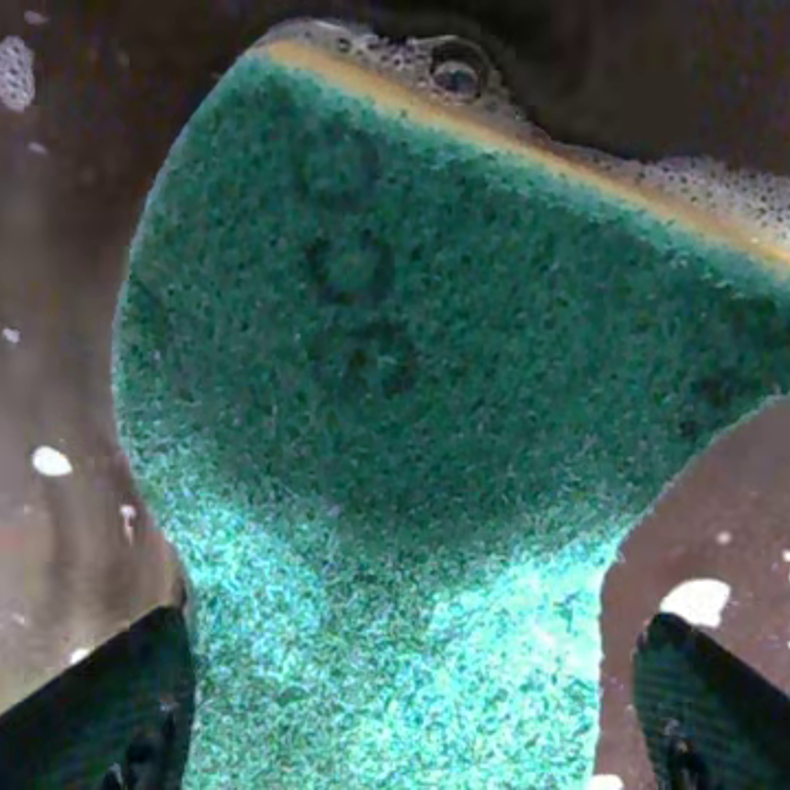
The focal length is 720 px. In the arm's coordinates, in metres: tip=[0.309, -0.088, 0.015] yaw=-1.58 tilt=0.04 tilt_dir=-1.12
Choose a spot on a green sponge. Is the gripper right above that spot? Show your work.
Green sponge: pixel (446, 336)
Going straight down, the gripper lands at: (410, 648)
Error right in the image: about 0.004 m
Error up in the image: about 0.046 m
Image right, in the arm's axes = (cos(yaw), sin(yaw)) = (cos(-1.58), sin(-1.58)) = (-0.009, -1.000)
Image up, in the arm's axes = (-sin(yaw), cos(yaw)) = (1.000, -0.009)
Move = error right * image right + error up * image up = 0.004 * (-0.009, -1.000) + 0.046 * (1.000, -0.009) = (0.046, -0.004) m
Target = tip + move = (0.309, -0.088) + (0.046, -0.004) = (0.355, -0.092) m
Distance to move = sqrt(0.046^2 + (-0.004)^2) = 0.046 m
Lined up (within 0.02 m)? 0.046 >= 0.02, so no
